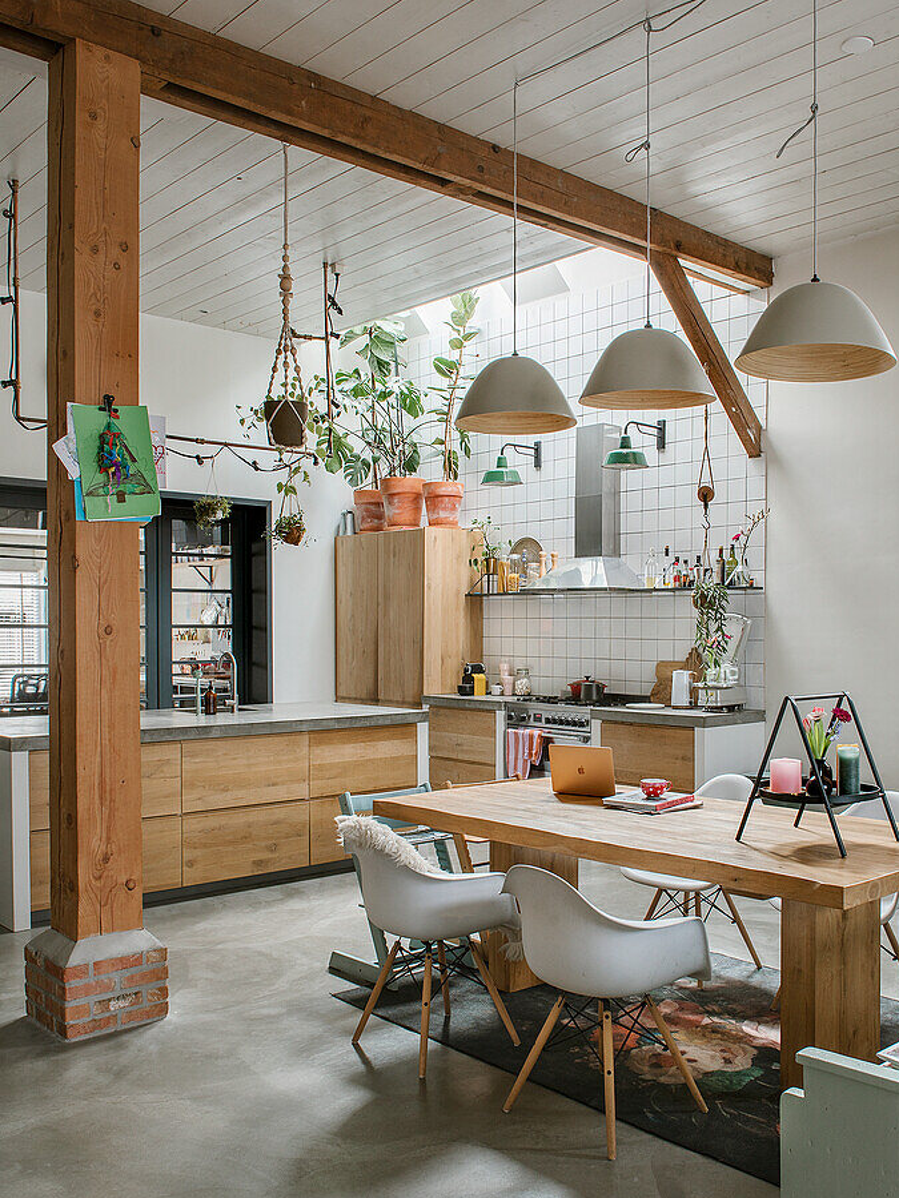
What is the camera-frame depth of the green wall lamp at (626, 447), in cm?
630.1
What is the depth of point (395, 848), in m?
3.34
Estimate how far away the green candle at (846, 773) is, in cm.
312.7
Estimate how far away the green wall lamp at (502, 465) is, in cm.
713.7
